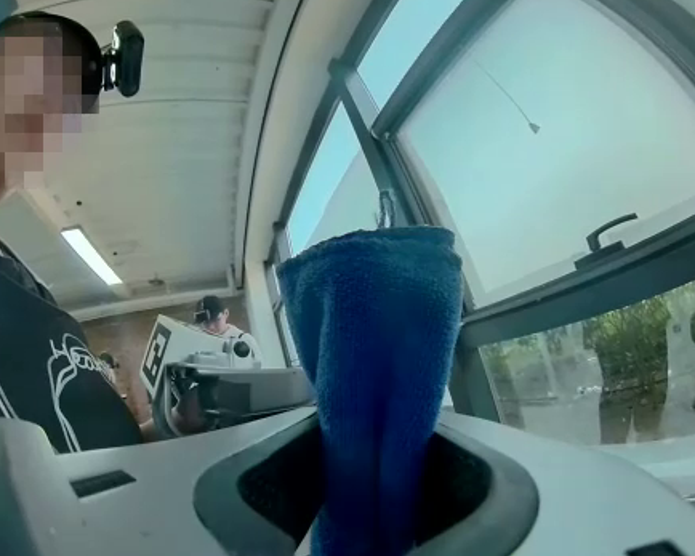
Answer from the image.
How far back from the lens is the surface at 349,431 in mm? Answer: 76 millimetres.
How far back from the lens is the surface at 391,268 in mm? Answer: 79 millimetres.
How far back from the lens is the surface at 479,391 in mm? Answer: 638 millimetres.
